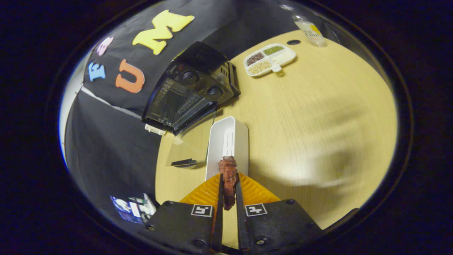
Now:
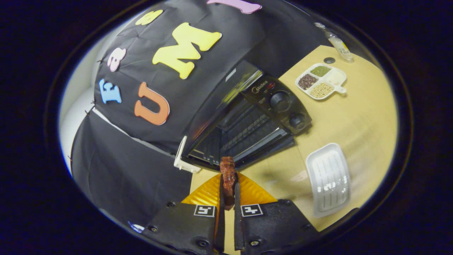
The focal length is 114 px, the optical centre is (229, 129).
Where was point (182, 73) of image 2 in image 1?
[155, 50]
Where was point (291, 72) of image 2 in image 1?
[252, 49]
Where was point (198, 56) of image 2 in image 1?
[170, 36]
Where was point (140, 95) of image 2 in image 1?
[120, 69]
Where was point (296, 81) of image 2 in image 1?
[246, 58]
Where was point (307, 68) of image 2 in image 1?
[262, 47]
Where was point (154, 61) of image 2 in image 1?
[134, 43]
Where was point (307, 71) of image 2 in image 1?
[260, 49]
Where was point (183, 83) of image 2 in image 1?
[155, 57]
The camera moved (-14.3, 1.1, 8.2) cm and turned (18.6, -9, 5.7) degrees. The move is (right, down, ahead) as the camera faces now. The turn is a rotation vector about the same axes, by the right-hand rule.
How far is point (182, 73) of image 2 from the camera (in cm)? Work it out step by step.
Same point in image 1: (155, 50)
Lens distortion: too large to triangulate
Estimated depth: about 49.8 cm
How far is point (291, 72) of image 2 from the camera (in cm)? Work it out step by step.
Same point in image 1: (252, 49)
Lens distortion: too large to triangulate
Estimated depth: about 38.4 cm
